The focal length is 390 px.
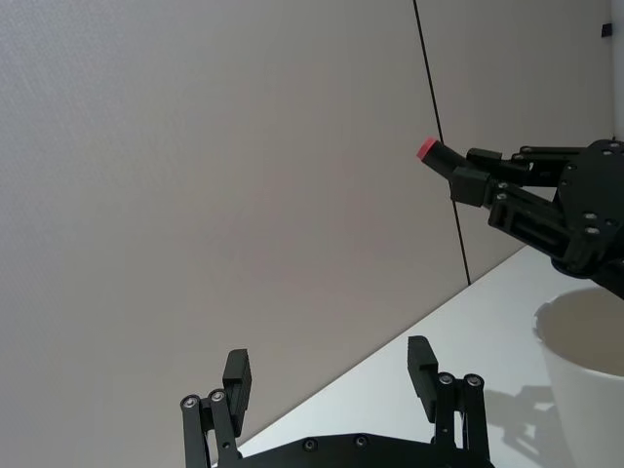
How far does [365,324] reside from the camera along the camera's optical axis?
16.59 inches

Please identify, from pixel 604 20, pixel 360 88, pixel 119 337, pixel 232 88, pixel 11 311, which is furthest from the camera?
pixel 604 20

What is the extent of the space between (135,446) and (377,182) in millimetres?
327

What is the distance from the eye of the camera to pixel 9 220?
0.256 meters

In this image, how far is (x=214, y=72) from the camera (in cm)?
31.3

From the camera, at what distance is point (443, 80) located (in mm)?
442

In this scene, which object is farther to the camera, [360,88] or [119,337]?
[360,88]

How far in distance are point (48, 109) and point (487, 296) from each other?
480 millimetres

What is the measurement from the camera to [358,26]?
14.80 inches

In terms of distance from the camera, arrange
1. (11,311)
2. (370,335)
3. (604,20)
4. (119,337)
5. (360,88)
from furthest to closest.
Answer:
(604,20) → (370,335) → (360,88) → (119,337) → (11,311)

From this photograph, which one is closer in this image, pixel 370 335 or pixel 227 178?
pixel 227 178

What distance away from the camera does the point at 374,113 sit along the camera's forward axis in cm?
39.9

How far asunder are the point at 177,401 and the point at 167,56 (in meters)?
0.282

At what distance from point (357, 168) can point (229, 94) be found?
146 mm

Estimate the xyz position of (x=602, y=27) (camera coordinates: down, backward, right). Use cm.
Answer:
(-31.5, -59.9, 45.3)

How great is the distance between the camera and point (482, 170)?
0.215m

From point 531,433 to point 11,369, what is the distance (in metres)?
0.384

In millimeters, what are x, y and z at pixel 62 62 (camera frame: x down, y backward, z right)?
(-114, -262, -173)

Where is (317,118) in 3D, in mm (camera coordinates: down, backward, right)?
(-104, -365, 3)

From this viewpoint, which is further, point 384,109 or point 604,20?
point 604,20

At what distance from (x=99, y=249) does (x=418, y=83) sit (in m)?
0.356

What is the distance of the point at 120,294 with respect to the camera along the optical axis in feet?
0.967

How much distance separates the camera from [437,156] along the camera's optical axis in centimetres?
21.9
